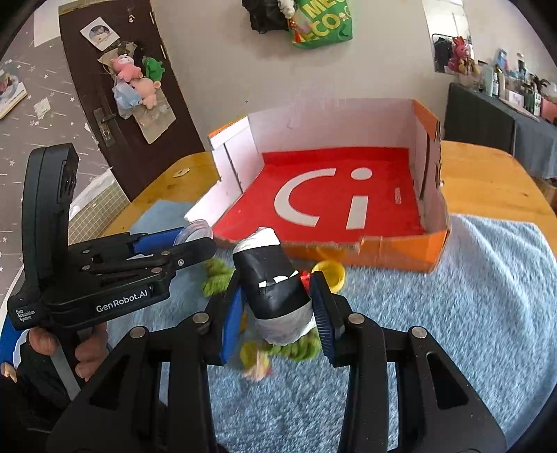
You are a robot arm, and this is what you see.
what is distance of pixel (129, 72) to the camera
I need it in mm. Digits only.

801

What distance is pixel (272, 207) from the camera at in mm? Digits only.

293

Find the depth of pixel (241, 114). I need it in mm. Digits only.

1387

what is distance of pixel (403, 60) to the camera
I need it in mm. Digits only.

773

